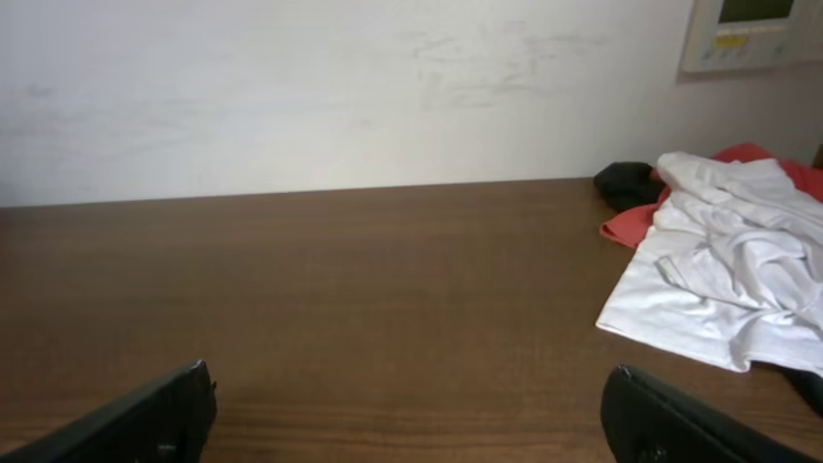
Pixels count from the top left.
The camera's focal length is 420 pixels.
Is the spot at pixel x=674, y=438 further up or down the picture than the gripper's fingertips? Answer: Down.
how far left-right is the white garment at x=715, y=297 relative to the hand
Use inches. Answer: Right by 10.1in.
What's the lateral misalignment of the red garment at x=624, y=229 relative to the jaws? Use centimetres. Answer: Right by 23.7cm.
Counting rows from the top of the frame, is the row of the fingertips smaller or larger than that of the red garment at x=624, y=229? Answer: Larger.
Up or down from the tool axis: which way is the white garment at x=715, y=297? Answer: Down.
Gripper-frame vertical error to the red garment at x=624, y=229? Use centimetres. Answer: Down by 11.9cm.
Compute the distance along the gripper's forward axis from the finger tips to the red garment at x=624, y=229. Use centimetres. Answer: ~34.8cm.
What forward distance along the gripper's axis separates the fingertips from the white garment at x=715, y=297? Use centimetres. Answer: ~22.2cm.
